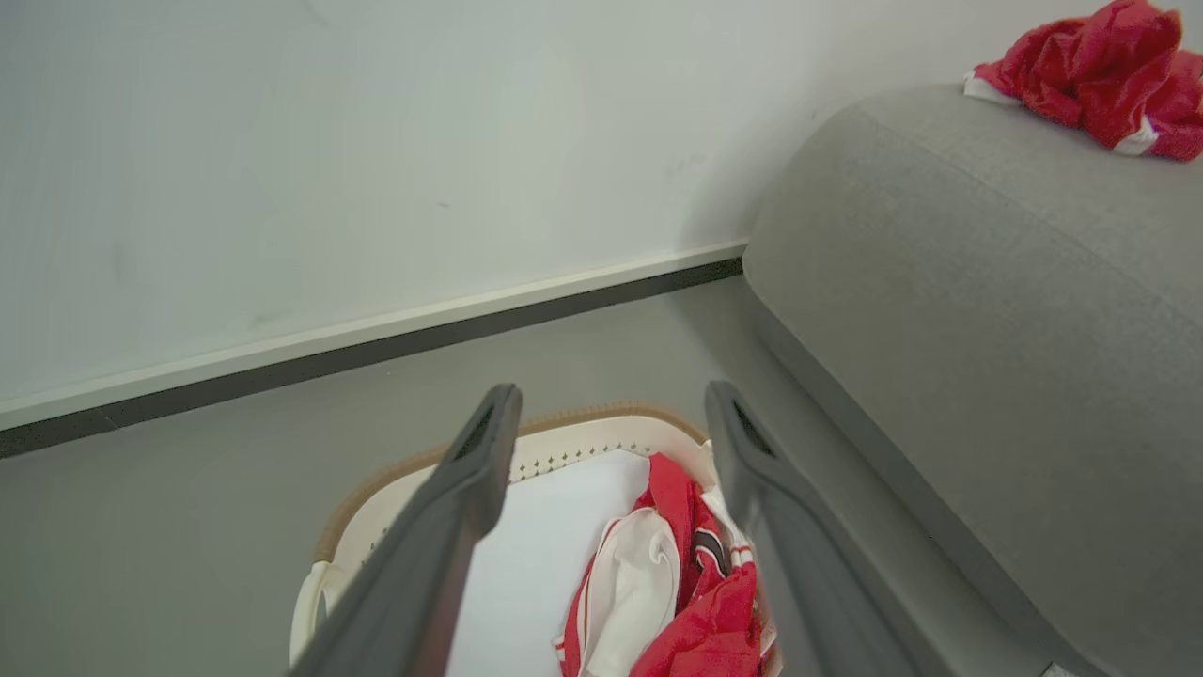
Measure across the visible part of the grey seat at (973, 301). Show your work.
Real size ≈ 47.0 cm
Endpoints: (973, 100), (973, 583)
Size in pixels = 583 - 100 = 483 px
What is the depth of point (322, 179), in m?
0.411
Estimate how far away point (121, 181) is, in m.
0.343
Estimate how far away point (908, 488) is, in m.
0.471
